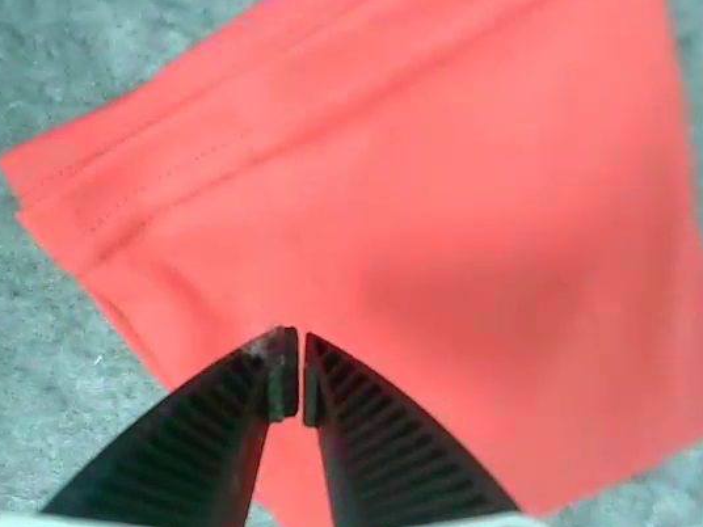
How much distance separates the camera from the point at <91, 501>?

about 0.080 metres

How much distance separates the camera from the point at <302, 188>?

about 0.155 metres

How much distance separates the camera from the point at <472, 316>?

about 0.171 metres

How much distance separates the camera from the point at <59, 248>?

about 0.171 metres

How much distance separates the camera from the point at <142, 219>?

about 0.158 metres

How much distance separates the camera from the point at <600, 361>?

about 0.178 metres

